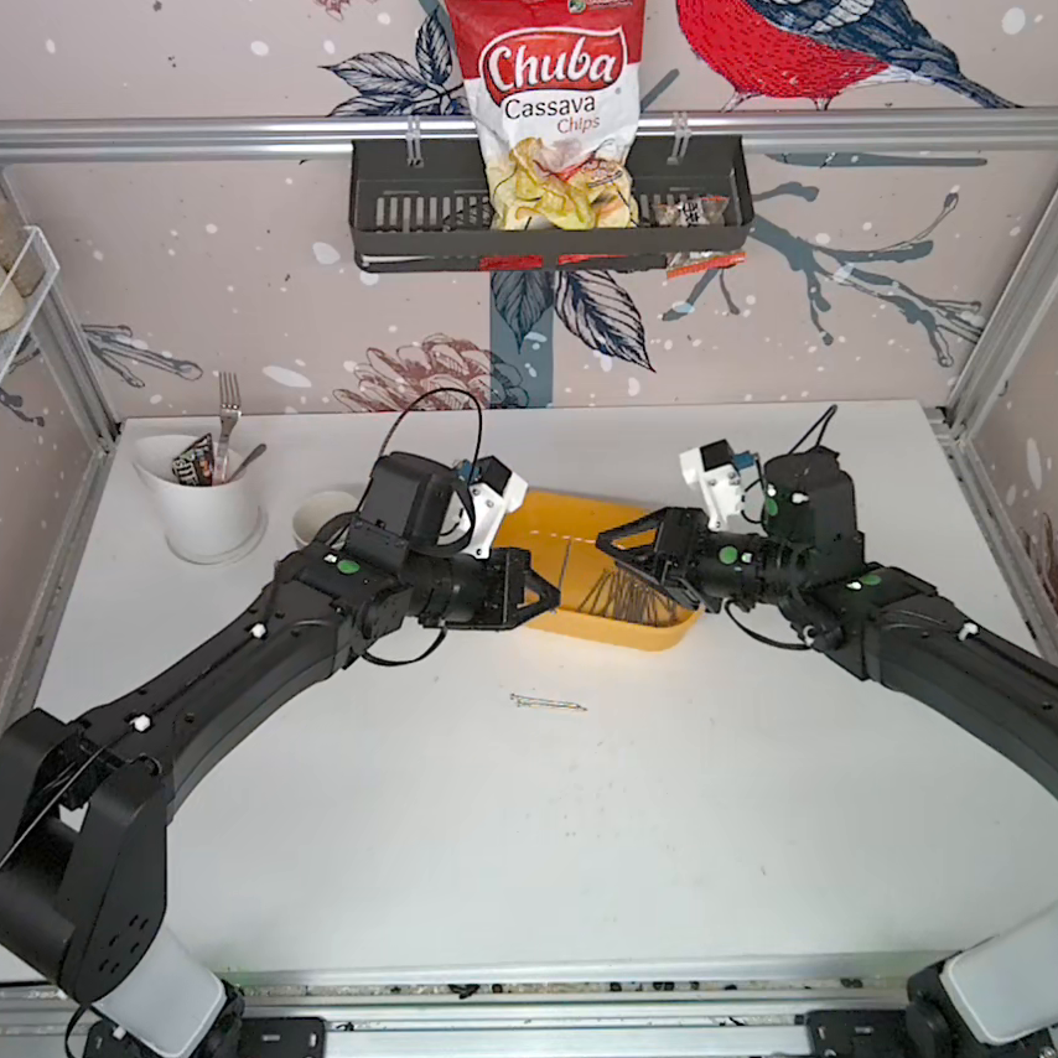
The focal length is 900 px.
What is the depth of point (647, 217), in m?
0.934
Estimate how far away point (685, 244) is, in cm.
91.0
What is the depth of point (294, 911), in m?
0.843
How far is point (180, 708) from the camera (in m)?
0.496
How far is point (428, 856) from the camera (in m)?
0.878
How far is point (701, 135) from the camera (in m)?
0.922
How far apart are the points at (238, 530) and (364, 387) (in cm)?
29.6
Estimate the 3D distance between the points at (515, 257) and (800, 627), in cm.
45.5
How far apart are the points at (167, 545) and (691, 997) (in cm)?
74.7
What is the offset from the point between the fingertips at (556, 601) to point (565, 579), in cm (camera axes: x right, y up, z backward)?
1.0, 1.9, -1.9
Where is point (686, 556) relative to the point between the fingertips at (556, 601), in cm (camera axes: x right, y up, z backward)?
10.2, 4.6, 7.5
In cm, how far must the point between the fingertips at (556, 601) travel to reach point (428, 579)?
16.1
